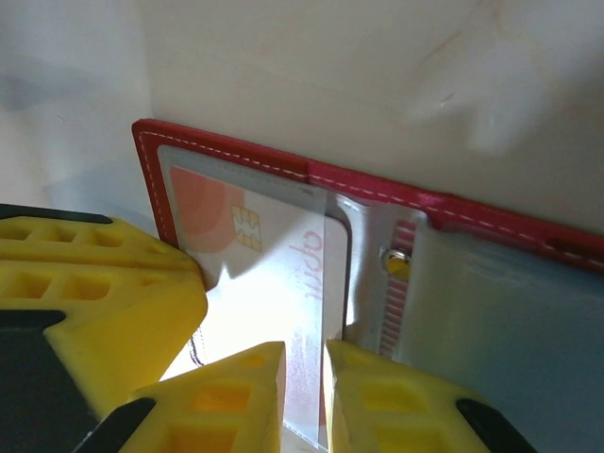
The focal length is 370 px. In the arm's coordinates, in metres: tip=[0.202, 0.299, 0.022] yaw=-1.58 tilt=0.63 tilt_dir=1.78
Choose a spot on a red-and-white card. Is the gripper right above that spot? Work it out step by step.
Red-and-white card: at (283, 274)
Spot straight below the gripper: (315, 346)
Offset right in the picture ≈ -0.011 m
Offset up in the picture ≈ 0.019 m
Picture right, in the arm's axes = (cos(yaw), sin(yaw)) = (cos(-1.58), sin(-1.58)) = (-0.009, -1.000)
Picture up, in the arm's axes = (-sin(yaw), cos(yaw)) = (1.000, -0.009)
Move = offset right × picture right + offset up × picture up = -0.011 × (-0.009, -1.000) + 0.019 × (1.000, -0.009) = (0.019, 0.011) m
Goal = tip + move = (0.202, 0.299) + (0.019, 0.011) = (0.221, 0.310) m
Length of the move = √(0.019² + 0.011²) = 0.022 m
Lined up (within 0.02 m)? 0.022 ≥ 0.02, so no
